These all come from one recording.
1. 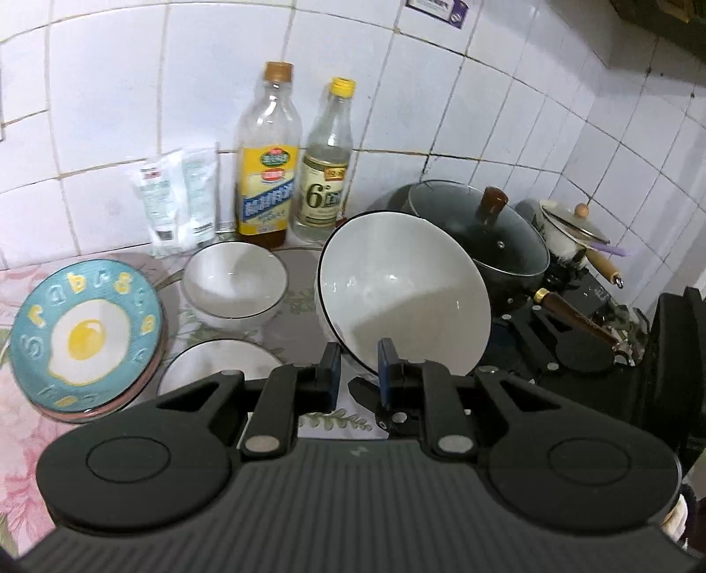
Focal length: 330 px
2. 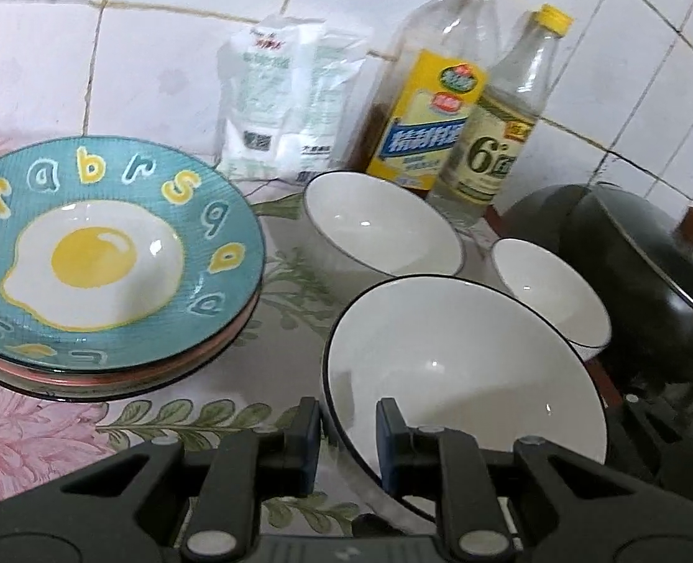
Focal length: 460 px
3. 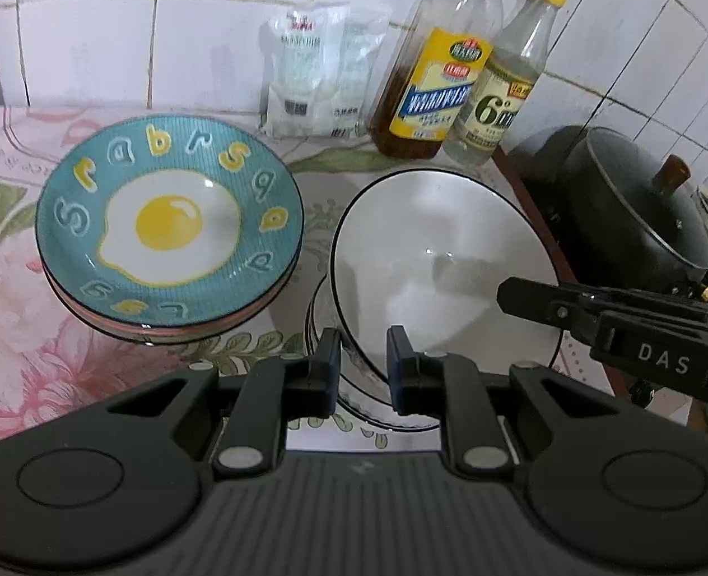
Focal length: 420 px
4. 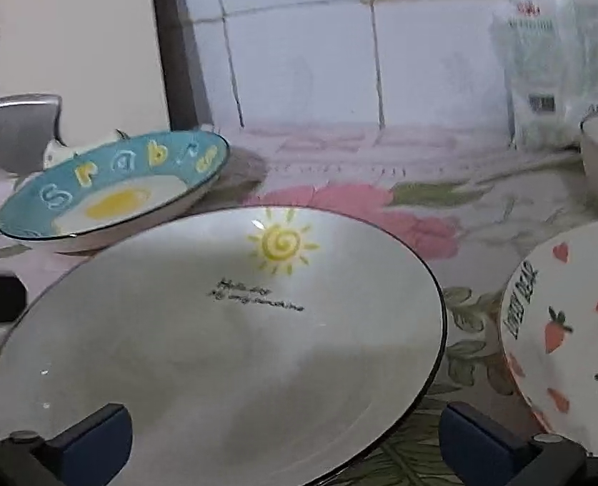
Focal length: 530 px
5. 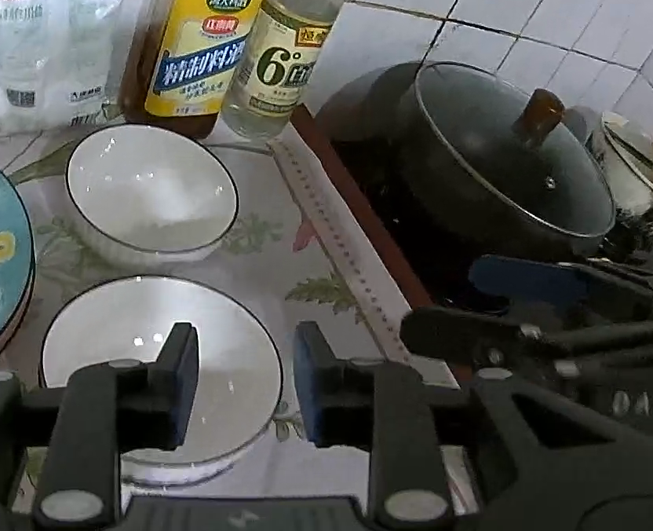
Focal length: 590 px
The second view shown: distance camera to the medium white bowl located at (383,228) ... 14.2 in.
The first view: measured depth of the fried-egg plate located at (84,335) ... 10.4 in.
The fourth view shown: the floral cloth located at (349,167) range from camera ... 17.1 in.
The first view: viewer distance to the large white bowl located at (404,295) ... 9.0 in.
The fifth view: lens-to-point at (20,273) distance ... 12.0 in.
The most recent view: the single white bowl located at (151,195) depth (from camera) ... 16.7 in.
